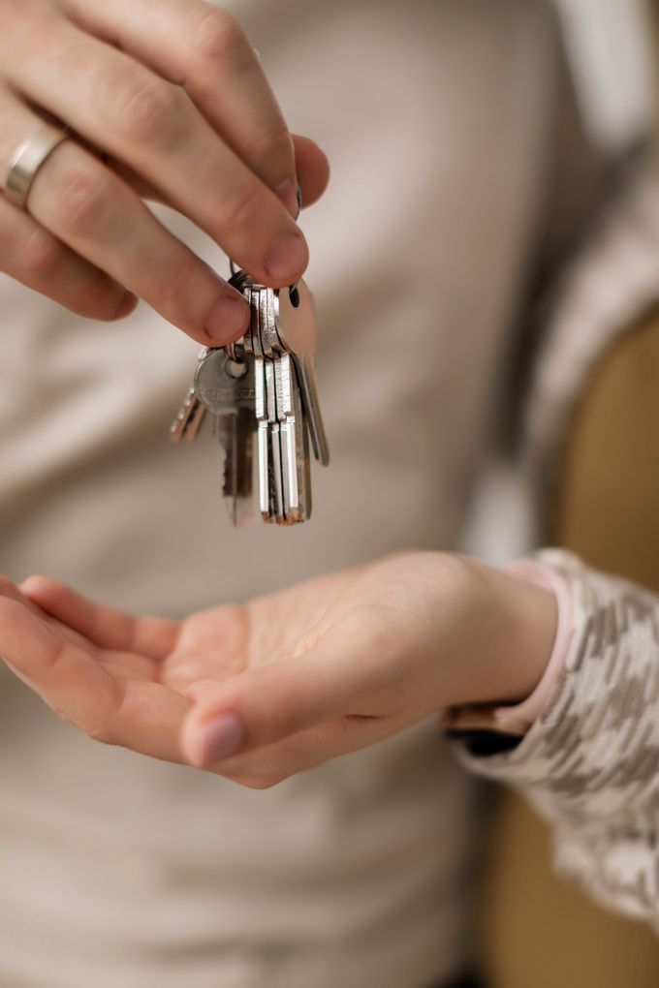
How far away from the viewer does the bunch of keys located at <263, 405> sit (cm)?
The depth of the bunch of keys located at <263, 405> is 32.3 cm.

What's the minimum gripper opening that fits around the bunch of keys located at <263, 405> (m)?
The real width of the bunch of keys located at <263, 405> is roughly 0.033 m.

